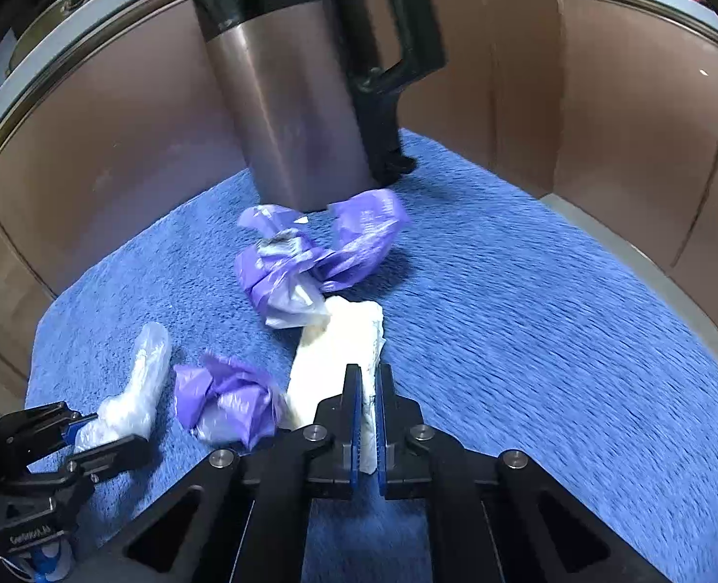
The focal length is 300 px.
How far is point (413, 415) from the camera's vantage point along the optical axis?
8.8 centimetres

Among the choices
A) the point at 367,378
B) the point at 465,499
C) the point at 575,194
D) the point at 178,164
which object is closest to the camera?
the point at 465,499

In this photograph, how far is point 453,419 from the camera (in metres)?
0.109

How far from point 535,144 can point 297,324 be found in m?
0.753

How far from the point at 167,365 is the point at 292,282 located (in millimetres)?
104

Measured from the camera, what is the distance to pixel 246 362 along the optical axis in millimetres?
149

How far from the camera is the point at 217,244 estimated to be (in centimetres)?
23.4

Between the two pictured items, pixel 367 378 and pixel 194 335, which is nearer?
pixel 367 378

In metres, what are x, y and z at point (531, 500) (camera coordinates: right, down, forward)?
(0.039, 0.047, 0.047)

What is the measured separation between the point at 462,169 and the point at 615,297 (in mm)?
159

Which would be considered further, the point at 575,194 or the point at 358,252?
the point at 575,194

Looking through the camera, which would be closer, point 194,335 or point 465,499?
point 465,499

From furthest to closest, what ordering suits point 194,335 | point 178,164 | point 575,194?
point 575,194
point 178,164
point 194,335

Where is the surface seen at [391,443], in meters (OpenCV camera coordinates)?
(0.009, 0.042, 0.075)

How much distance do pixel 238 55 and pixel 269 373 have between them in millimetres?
203

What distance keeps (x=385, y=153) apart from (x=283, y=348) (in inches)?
6.13

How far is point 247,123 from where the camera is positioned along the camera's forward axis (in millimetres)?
189

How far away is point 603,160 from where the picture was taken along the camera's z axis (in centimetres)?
51.4

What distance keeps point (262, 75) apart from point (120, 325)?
229 mm

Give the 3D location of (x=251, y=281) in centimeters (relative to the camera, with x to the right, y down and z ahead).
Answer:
(-4.9, -0.5, 13.2)

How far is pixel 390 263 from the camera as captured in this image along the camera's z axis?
173 mm

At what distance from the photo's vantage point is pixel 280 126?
18.1 cm

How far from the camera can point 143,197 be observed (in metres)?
0.296
